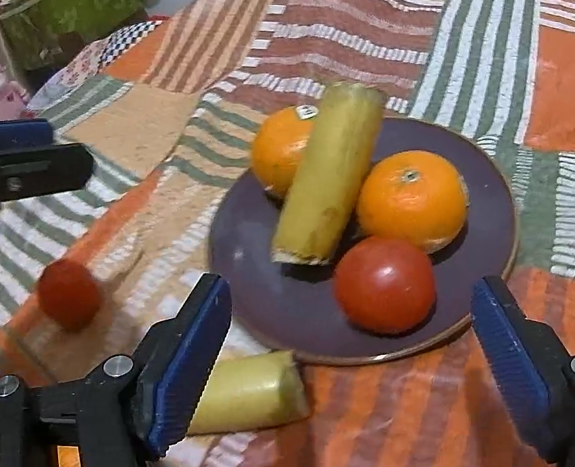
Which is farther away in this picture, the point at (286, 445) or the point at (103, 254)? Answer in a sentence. The point at (103, 254) is the more distant one.
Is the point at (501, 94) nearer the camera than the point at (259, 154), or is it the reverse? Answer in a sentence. Pretty sure it's the point at (259, 154).
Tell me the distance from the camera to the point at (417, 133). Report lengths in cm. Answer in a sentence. I'd say 28.3 cm.
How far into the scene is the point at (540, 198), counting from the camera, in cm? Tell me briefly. 23.5 cm.
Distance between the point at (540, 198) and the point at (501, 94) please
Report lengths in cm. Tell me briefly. Close to 13.1 cm.
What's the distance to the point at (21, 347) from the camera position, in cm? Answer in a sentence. It's roughly 24.9 cm from the lens.
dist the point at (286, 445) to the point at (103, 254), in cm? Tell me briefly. Around 20.3 cm.
